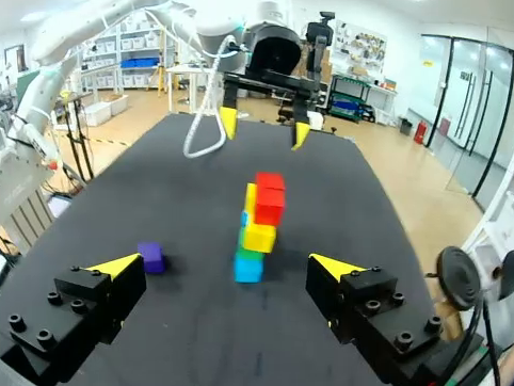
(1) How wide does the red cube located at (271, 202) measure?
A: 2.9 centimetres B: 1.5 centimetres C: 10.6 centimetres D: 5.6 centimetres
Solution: A
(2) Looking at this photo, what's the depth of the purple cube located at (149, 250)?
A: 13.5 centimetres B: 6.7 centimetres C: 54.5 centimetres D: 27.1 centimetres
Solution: D
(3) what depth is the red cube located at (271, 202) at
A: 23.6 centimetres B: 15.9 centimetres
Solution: A
